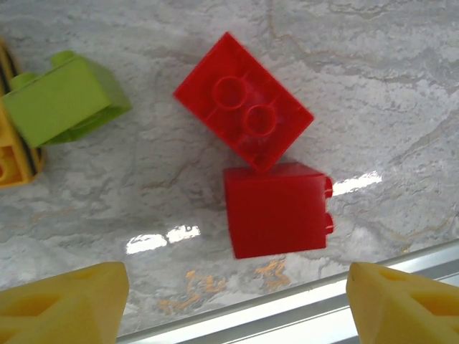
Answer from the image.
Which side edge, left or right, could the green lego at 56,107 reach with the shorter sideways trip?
left

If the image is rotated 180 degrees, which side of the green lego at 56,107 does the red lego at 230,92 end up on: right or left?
left

